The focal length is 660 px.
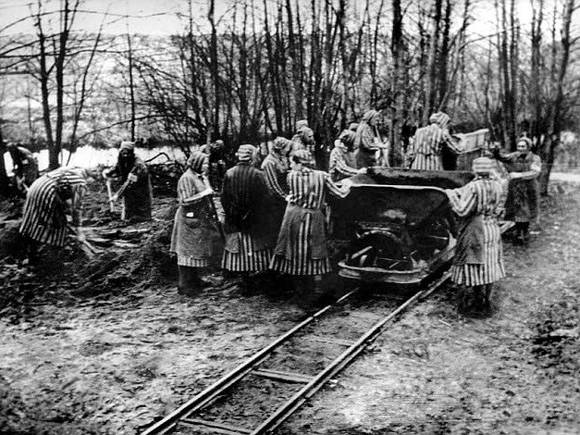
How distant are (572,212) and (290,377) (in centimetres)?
865

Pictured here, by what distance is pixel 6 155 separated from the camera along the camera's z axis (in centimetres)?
533

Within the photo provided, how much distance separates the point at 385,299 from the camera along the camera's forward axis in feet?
24.9

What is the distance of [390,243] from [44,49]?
14.7 feet

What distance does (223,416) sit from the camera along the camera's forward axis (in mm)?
4827

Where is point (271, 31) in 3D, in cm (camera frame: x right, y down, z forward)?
(-21, -216, 765)

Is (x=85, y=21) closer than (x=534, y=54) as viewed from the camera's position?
Yes

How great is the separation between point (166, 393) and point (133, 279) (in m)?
2.37

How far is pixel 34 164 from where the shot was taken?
560cm

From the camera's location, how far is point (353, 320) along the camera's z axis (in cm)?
692

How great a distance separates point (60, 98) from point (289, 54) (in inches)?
137

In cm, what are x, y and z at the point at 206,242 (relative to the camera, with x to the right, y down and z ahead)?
(-94, 29, 745)

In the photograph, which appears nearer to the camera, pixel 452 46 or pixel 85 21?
pixel 85 21

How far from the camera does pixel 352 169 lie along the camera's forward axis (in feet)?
30.4

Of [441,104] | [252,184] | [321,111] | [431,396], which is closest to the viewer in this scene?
[431,396]

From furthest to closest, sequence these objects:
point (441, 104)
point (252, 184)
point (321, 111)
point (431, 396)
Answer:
point (441, 104) → point (321, 111) → point (252, 184) → point (431, 396)

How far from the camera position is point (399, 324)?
6.78 metres

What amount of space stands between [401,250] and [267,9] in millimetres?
3145

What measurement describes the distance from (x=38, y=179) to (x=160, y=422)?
8.05 feet

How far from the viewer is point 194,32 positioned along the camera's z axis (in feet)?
20.8

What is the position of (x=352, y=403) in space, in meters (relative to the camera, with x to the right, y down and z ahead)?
(0.48, 1.42, 5.06)

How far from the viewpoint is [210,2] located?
6.25 meters

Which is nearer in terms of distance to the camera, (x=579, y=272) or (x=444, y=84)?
(x=579, y=272)
